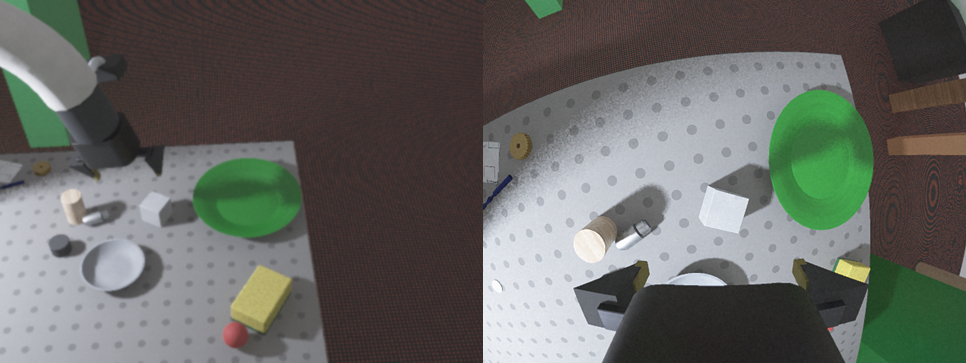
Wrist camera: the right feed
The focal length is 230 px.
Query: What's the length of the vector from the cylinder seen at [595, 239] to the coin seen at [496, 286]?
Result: 24.1 centimeters
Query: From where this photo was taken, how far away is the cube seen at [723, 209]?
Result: 22.7 centimeters
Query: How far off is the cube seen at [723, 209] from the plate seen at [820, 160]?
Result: 16.2 centimeters
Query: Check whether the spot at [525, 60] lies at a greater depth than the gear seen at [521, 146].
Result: Yes
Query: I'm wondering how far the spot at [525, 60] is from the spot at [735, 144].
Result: 132.3 centimeters
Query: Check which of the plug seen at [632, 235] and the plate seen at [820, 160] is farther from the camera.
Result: The plate
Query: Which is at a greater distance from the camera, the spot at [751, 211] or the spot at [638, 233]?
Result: The spot at [751, 211]
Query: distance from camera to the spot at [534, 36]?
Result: 73.9 centimeters
